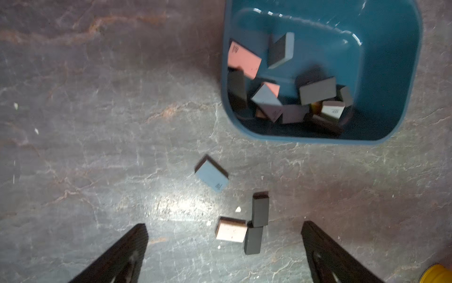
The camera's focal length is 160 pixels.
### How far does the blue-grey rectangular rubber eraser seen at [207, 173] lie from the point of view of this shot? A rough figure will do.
approximately 22cm

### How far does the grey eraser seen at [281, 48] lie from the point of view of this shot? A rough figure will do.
approximately 18cm

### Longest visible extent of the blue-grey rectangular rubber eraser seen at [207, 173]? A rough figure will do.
approximately 4cm

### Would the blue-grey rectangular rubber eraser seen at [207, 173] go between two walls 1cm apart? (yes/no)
no

